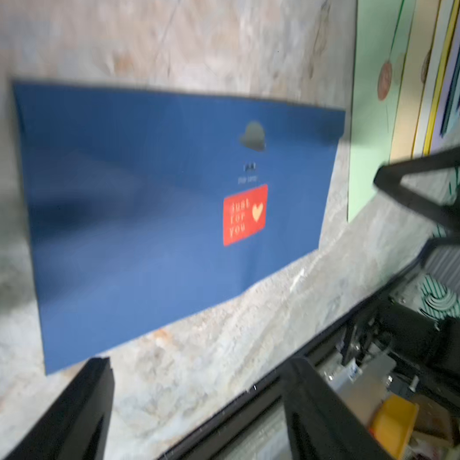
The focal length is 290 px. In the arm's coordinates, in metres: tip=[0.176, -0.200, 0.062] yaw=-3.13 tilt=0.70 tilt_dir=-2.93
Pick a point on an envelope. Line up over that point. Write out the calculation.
Envelope: pixel (147, 218)
Going straight down, the gripper lands at: (120, 286)
Gap right in the image ≈ 0.015 m
Gap up in the image ≈ 0.029 m
Image right, in the arm's axes = (cos(yaw), sin(yaw)) = (cos(-3.13), sin(-3.13)) = (-1.000, -0.012)
Image up, in the arm's axes = (-sin(yaw), cos(yaw)) = (0.012, -1.000)
Move = gap right · image right + gap up · image up = 0.015 · (-1.000, -0.012) + 0.029 · (0.012, -1.000) = (-0.015, -0.029) m
New position = tip + move = (0.176, -0.200) + (-0.015, -0.029) = (0.161, -0.229) m
Distance to move = √((-0.015)² + (-0.029)²) = 0.033 m
Lined up already (within 0.02 m)? 0.033 ≥ 0.02, so no
